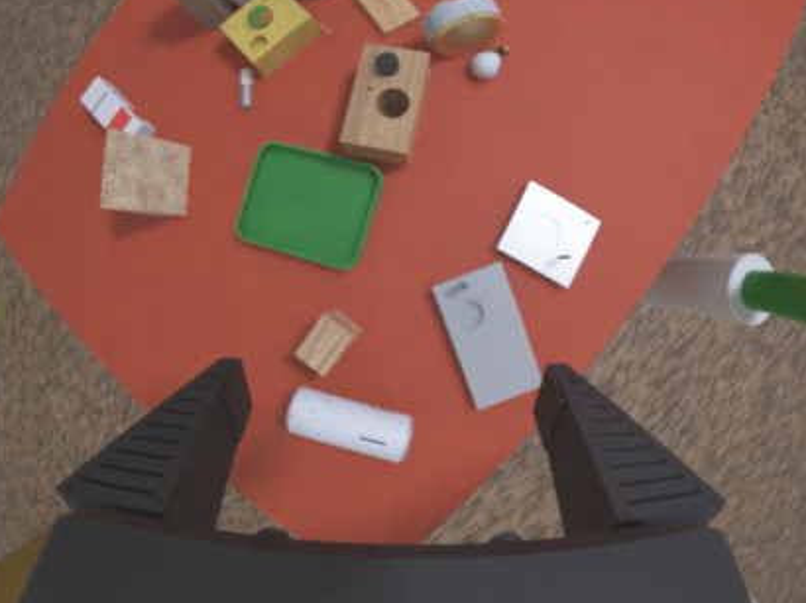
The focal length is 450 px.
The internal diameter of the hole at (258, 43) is 2.1 cm.
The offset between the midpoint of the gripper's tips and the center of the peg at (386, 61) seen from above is 24.1 cm.
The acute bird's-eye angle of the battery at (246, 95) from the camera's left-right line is 86°.
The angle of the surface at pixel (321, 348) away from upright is 90°.
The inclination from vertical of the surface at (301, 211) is 90°.
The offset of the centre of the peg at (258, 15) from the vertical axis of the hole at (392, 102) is 19.9 cm.
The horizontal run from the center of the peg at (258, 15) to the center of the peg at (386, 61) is 17.1 cm.
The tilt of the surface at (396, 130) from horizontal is 0°.
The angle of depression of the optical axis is 84°.
